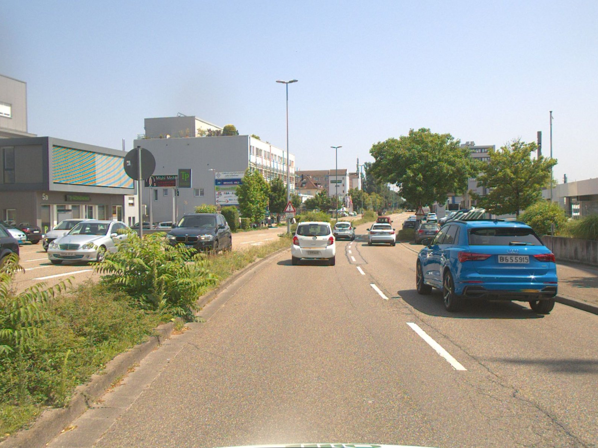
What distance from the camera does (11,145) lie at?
44342 mm

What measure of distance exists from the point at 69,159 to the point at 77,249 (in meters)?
29.0

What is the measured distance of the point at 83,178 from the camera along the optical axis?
4821cm

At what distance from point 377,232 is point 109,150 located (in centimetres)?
2611

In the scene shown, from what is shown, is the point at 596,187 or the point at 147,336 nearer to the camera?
the point at 147,336

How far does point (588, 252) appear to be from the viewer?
67.6 feet

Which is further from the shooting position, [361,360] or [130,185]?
[130,185]

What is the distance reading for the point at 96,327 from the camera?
5774 mm

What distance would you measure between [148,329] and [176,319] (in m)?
1.11

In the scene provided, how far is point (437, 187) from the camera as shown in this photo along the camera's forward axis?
52.8m

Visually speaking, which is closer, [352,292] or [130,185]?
[352,292]

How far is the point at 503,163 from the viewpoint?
30.1m

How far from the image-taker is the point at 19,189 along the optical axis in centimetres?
4429

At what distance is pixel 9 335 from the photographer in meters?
4.91

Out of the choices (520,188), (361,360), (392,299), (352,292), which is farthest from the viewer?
(520,188)

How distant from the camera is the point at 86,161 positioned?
4892 cm

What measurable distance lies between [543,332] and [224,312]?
4.96m

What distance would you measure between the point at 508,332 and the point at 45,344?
6088 mm

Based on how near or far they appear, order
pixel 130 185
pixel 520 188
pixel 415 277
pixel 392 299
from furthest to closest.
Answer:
1. pixel 130 185
2. pixel 520 188
3. pixel 415 277
4. pixel 392 299

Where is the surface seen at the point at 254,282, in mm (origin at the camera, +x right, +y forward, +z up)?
(-1122, 15220, -1410)

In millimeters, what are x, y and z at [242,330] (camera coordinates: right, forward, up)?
(-795, 8549, -1436)

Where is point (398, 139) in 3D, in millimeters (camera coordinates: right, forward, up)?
(8311, 50457, 6752)

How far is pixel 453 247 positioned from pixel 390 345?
153 inches
